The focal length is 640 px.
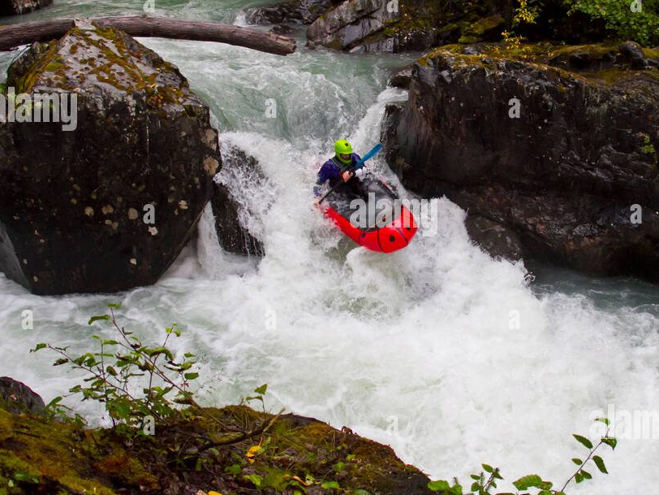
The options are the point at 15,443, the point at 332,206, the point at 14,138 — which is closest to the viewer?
the point at 15,443

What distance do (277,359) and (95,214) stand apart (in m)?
2.76

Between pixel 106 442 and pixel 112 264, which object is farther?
pixel 112 264

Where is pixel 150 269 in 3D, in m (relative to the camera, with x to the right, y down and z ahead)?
(-2.19, 0.27, 8.21)

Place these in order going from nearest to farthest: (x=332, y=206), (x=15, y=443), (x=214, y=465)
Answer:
(x=15, y=443) < (x=214, y=465) < (x=332, y=206)

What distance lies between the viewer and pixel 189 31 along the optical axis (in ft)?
39.9

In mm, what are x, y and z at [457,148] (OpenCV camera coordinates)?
(1731, -1334, 8528)

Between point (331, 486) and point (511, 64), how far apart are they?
6444 millimetres

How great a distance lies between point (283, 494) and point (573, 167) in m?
6.34

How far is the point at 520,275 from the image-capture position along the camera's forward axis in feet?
26.8

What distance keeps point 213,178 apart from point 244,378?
2.92 m

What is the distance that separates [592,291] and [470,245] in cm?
168

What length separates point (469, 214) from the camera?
8.74 m

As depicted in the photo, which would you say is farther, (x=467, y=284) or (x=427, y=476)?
(x=467, y=284)

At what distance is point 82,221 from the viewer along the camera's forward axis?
769 centimetres

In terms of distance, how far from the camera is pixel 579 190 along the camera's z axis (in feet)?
26.8

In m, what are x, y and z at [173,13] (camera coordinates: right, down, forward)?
(-3.66, -5.55, 15.75)

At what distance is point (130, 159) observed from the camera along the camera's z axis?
760cm

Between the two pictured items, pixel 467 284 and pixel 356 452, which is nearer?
pixel 356 452

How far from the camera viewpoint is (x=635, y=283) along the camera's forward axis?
807 cm

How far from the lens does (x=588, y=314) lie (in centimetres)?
751

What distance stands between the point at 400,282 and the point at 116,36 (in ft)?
15.3

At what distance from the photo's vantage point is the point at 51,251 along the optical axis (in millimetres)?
7760
